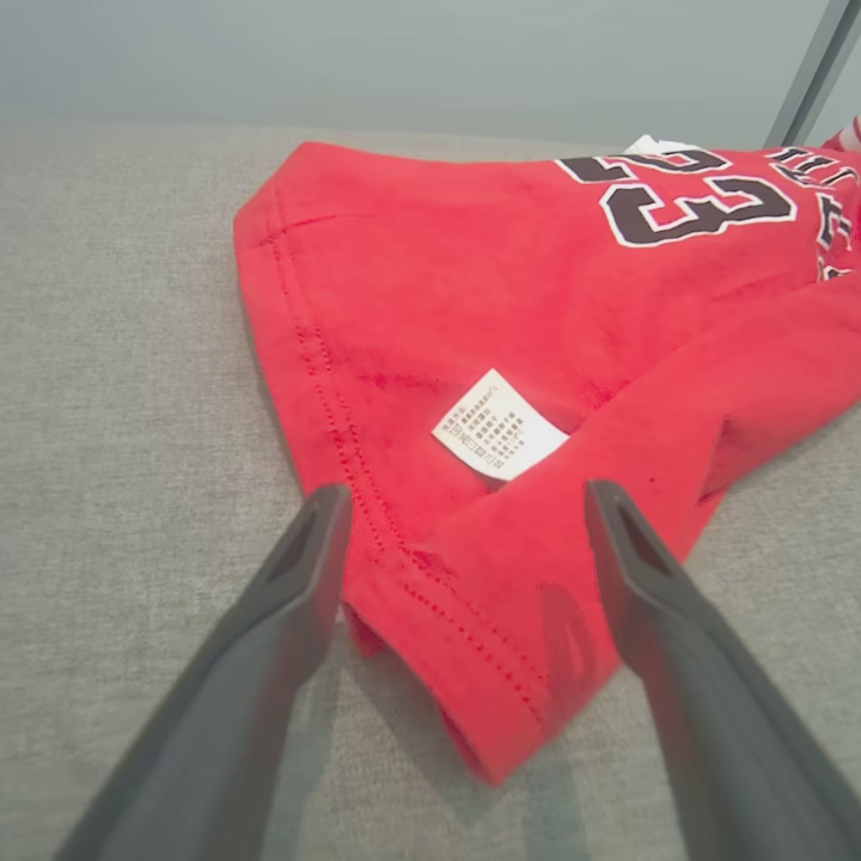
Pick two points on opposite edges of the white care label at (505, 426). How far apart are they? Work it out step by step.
Real size: about 2.5 cm
Edge pixels: (469, 467), (528, 403)
Size in pixels = sqrt((528 - 469)^2 + (467 - 403)^2) = 87 px
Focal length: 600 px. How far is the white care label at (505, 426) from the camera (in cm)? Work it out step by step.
Depth = focal length * real size / size in pixels = 600 * 2.5 / 87 = 17.2 cm
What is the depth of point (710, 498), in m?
0.167
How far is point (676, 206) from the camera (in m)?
0.241
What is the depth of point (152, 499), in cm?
14.6
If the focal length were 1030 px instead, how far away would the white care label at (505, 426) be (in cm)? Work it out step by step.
Depth = focal length * real size / size in pixels = 1030 * 2.5 / 87 = 29.6 cm
